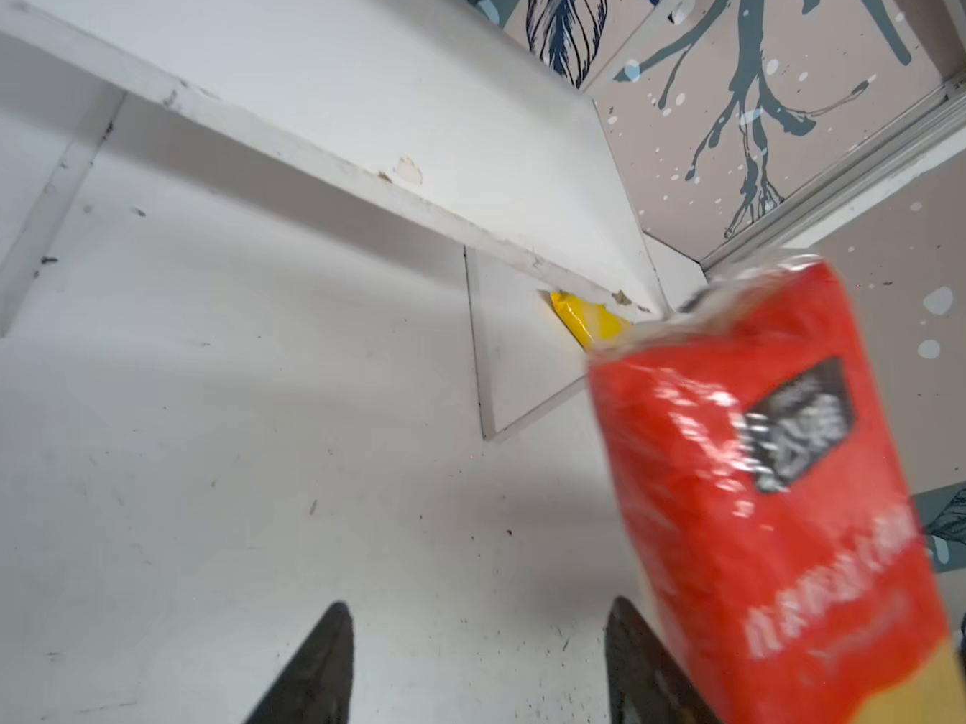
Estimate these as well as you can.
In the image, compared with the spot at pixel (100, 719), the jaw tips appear higher.
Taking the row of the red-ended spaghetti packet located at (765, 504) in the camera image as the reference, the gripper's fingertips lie below it.
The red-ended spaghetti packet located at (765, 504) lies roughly 0.07 meters from the fingertips.
